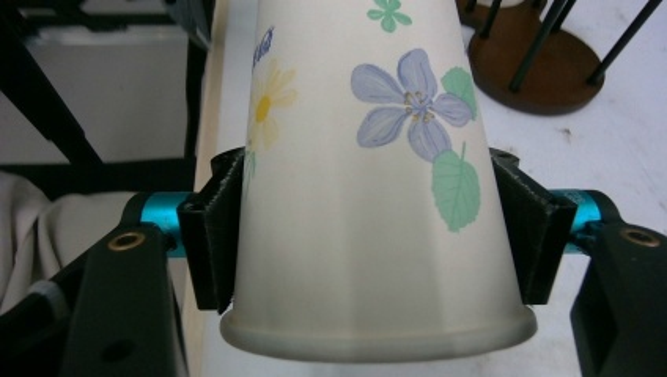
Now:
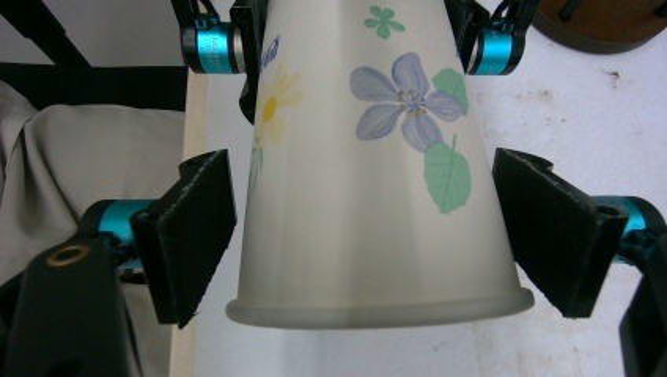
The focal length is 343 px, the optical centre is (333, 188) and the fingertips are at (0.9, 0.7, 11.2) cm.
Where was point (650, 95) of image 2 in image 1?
[601, 146]
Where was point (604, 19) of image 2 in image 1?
[547, 89]
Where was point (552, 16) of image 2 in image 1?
[504, 89]
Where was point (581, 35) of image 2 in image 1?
[531, 102]
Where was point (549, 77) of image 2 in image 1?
[512, 136]
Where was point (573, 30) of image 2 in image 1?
[523, 99]
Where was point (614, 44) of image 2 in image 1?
[559, 107]
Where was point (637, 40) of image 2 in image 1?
[577, 102]
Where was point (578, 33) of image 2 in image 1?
[528, 101]
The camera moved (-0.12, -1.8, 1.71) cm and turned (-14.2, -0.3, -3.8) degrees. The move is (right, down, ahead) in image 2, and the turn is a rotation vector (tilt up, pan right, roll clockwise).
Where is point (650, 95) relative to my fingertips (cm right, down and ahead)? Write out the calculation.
In image 1: (601, 146)
Lens distortion: small
Without the rotation = (601, 146) rotated by (14.2, 0.3, 3.8) degrees = (625, 74)
Shift in x = 625 - 650 = -25 px
Pixels from centre = 625 - 333 = 292 px
Depth = (focal length * move right - pixels from centre * move ahead) / shift = (343 * (-0.12) - 292 * 1.71) / (-25) = (-41.16 - 499.32) / (-25) = -540.48 / (-25) = 21.6 cm
Right of the camera = (x - centre x) * depth / focal length = (650 - 333) * 21.6 / 343 = 20.0 cm
Down from the camera = (y - centre y) * depth / focal length = (95 - 188) * 21.6 / 343 = -5.9 cm
From the fingertips = (right, down, depth) - fingertips = (20.0, -5.9, 21.6) - (0.9, 0.7, 11.2) = (19.1, -6.6, 10.4) cm
Between the fingers? no
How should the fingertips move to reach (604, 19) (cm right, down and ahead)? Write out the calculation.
In image 1: (547, 89)
Lens distortion: small
Without the rotation = (547, 89) rotated by (14.2, 0.3, 3.8) degrees = (582, 4)
Shift in x = 582 - 604 = -22 px
Pixels from centre = 582 - 333 = 249 px
Depth = (focal length * move right - pixels from centre * move ahead) / shift = (343 * (-0.12) - 249 * 1.71) / (-22) = (-41.16 - 425.79) / (-22) = -466.95 / (-22) = 21.2 cm
Right of the camera ≈ 16.9 cm
Down from the camera ≈ -10.5 cm
From the fingertips = (right, down, depth) - fingertips = (16.9, -10.5, 21.2) - (0.9, 0.7, 11.2) = (16.0, -11.2, 10.0) cm
Between the fingers? no
